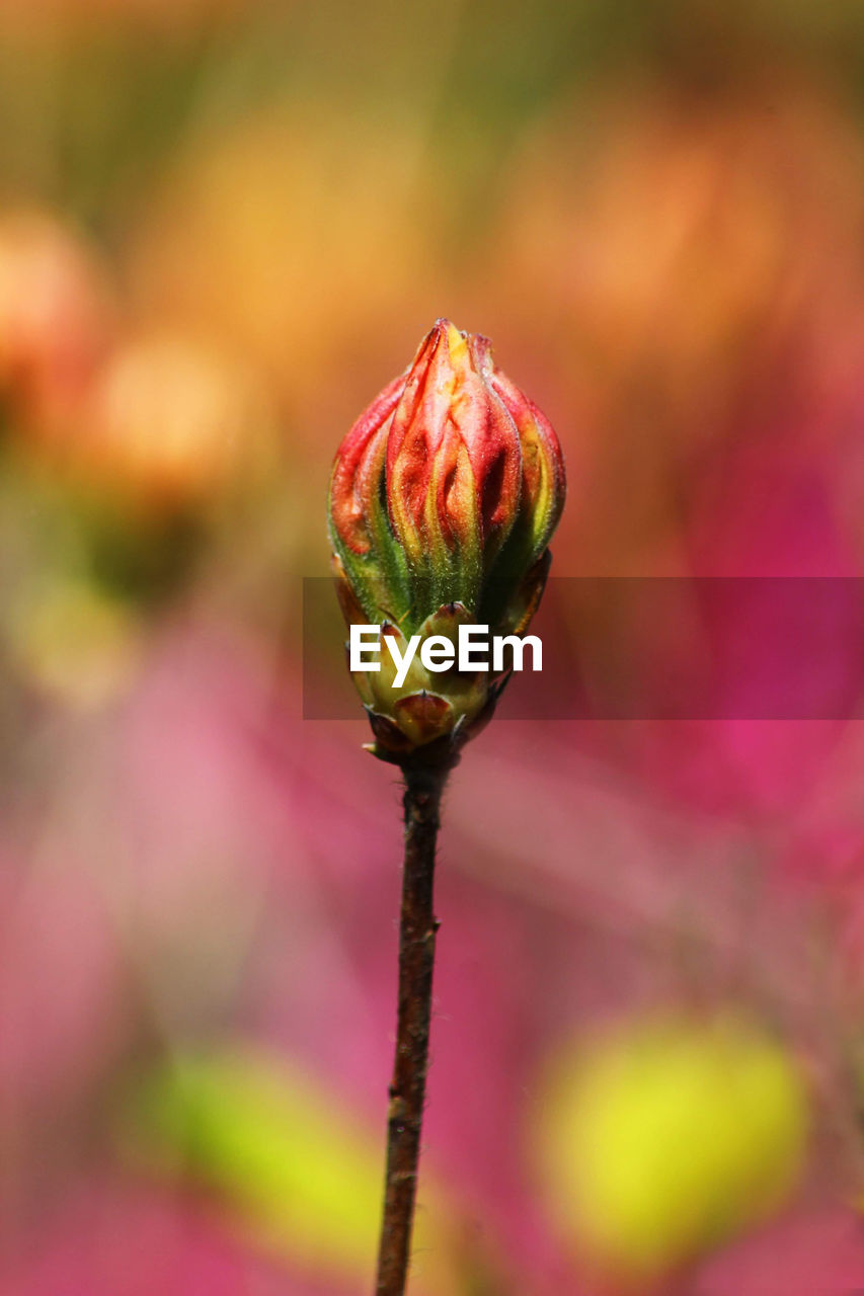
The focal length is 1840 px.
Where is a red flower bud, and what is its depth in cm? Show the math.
Pixel: (447, 510)
Edge pixels: (419, 744), (458, 332)
Size in the image = √((458 − 419)² + (744 − 332)²) = 414 px
Actual size ≈ 2.4 cm
Distance from the camera = focal length × actual size ÷ size in the image = 1840 × 2.4 ÷ 414 = 10.7 cm
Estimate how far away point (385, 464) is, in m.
0.108
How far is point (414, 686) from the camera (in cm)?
10.5
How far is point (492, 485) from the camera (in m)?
0.106
